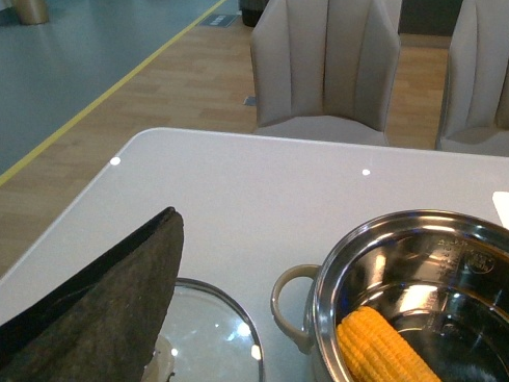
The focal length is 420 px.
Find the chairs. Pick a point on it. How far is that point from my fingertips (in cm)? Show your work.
Where the fingertips would meet: at (349, 224), depth ≈ 10.2 cm
Chairs: at (325, 60), depth ≈ 142.2 cm
Ahead = object depth - fingertip depth = 142.2 - 10.2 = 132.0 cm
Right of the fingertips ≈ 3.3 cm
Down from the fingertips ≈ -28.2 cm
Distance = √(ahead² + right² + down²) = √(132.0² + 3.3² + (-28.2)²) = 135.0 cm
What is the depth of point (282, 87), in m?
1.411
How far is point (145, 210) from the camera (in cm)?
62.8
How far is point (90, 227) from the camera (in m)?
0.594
